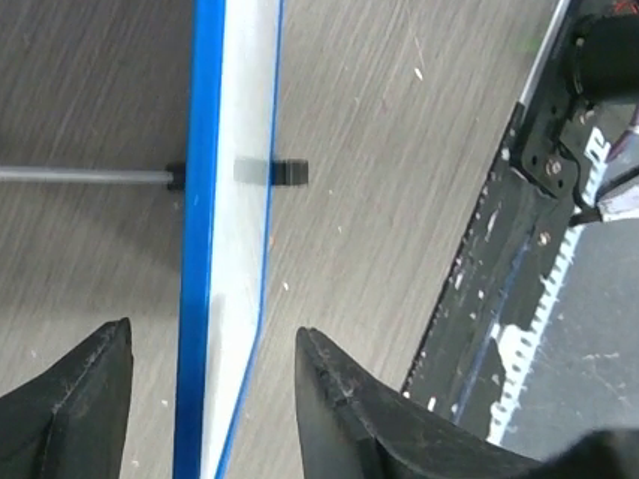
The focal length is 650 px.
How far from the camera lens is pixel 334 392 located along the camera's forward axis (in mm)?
100

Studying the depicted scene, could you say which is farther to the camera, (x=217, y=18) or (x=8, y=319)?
(x=8, y=319)

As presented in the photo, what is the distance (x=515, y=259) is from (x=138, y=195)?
1.021ft

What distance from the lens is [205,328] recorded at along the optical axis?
12.6cm

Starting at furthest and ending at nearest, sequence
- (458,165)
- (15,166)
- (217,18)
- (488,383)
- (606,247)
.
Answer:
(606,247), (488,383), (458,165), (15,166), (217,18)

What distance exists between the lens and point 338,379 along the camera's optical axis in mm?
106

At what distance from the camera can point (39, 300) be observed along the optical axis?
28.2cm

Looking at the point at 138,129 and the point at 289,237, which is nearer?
the point at 138,129

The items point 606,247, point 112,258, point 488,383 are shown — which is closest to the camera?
point 112,258

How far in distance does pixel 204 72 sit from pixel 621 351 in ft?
1.995

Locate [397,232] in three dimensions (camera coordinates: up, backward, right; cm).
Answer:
(0.4, -42.8, 4.8)

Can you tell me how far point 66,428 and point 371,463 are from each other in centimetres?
3.9

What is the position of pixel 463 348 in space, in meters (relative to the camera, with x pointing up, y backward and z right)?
(-0.079, -0.487, 0.102)

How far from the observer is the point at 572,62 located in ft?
1.645

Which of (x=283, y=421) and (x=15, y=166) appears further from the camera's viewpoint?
(x=283, y=421)

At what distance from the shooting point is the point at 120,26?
29.1 centimetres

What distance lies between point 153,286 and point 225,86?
0.693 feet

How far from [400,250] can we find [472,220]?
0.237 ft

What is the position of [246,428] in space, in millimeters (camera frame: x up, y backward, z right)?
(-110, -370, -43)

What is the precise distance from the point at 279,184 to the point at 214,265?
201mm

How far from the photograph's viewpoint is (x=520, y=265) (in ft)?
1.690

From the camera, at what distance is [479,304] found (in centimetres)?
49.2

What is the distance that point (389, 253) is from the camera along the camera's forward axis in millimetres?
426
